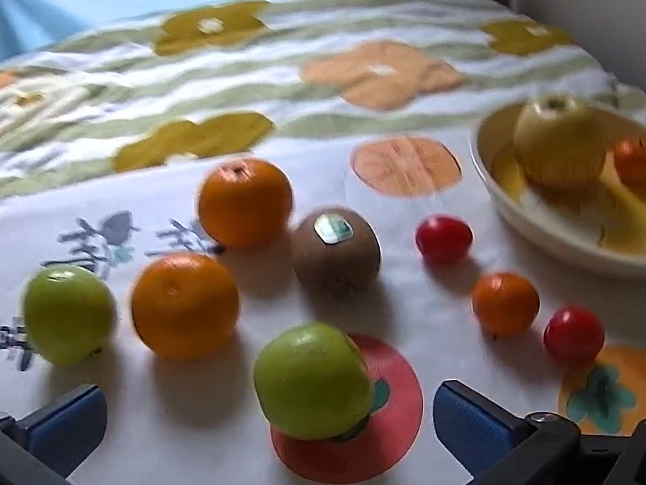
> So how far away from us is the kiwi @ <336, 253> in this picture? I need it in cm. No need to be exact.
around 28 cm
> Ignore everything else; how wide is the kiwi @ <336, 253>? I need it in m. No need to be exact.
around 0.05 m
